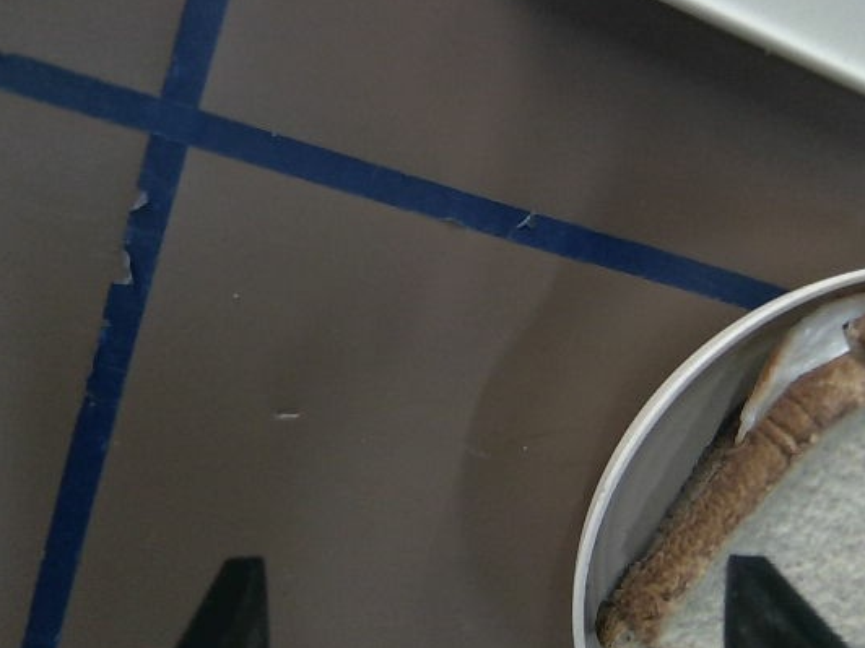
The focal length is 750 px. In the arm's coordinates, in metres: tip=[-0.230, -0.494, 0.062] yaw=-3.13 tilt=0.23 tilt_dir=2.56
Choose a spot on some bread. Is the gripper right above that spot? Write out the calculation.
Bread: at (833, 486)
Where the gripper would land: (425, 437)
Offset right in the picture ≈ 0.107 m
Offset up in the picture ≈ -0.007 m
Picture right, in the arm's axes = (cos(yaw), sin(yaw)) = (cos(-3.13), sin(-3.13)) = (-1.000, -0.012)
Picture up, in the arm's axes = (-sin(yaw), cos(yaw)) = (0.012, -1.000)
Move = offset right * picture right + offset up * picture up = 0.107 * (-1.000, -0.012) + (-0.007) * (0.012, -1.000) = (-0.107, 0.006) m
Goal = tip + move = (-0.230, -0.494) + (-0.107, 0.006) = (-0.337, -0.488) m
Distance to move = sqrt((-0.107)^2 + 0.006^2) = 0.107 m
Lined up (within 0.02 m)? 0.107 >= 0.02, so no
